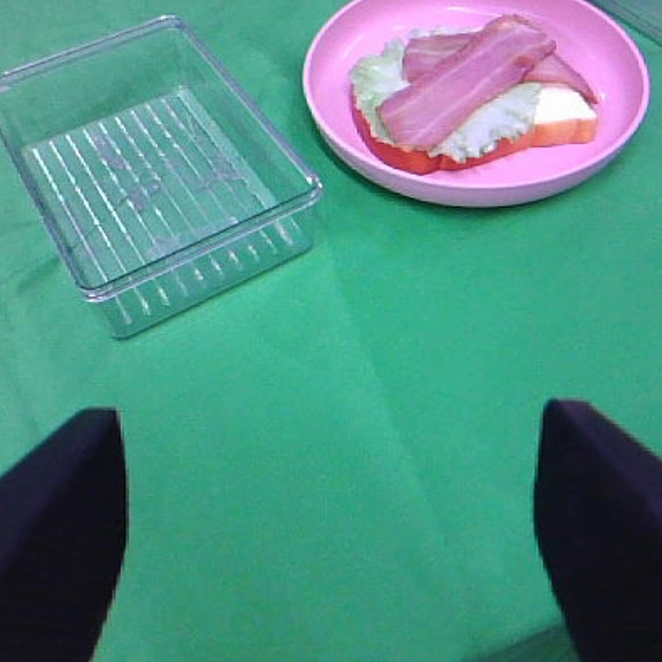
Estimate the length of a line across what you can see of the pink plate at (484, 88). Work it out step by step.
Physical span: about 20.8 cm
Edge pixels: (304, 88), (649, 88)
Apparent span = 649 - 304 = 345 px
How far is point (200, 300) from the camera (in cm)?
44.4
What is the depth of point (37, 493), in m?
0.091
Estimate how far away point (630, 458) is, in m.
0.098
